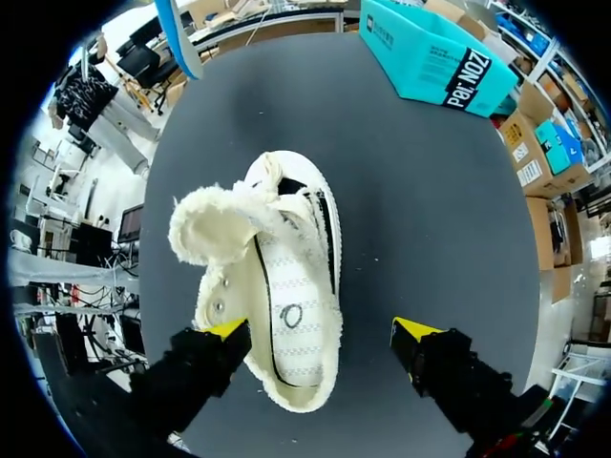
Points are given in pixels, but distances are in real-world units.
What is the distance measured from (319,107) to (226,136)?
14.9 centimetres

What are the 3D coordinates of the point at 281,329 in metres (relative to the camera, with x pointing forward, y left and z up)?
(0.186, 0.038, -0.086)

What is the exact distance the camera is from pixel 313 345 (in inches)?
7.02

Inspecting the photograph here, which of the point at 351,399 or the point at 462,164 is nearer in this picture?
the point at 351,399

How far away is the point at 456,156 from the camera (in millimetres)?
232

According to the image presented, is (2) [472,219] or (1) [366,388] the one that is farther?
(2) [472,219]

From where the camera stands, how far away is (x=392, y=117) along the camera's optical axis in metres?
0.25

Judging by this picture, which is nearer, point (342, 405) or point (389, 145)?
point (342, 405)

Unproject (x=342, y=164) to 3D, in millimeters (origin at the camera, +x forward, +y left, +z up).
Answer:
(233, -29, 98)

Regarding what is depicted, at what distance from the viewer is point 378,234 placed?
8.51 inches

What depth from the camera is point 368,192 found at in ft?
0.74

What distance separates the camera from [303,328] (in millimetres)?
184

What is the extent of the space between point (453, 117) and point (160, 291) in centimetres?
55.7

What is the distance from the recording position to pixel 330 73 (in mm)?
272

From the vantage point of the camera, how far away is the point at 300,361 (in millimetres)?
175

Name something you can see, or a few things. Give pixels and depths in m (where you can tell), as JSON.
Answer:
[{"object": "shoe", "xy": [287, 316], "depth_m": 0.188}, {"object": "shoebox", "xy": [434, 52]}]

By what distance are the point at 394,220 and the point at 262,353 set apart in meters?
0.20

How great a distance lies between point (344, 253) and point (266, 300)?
0.09 metres
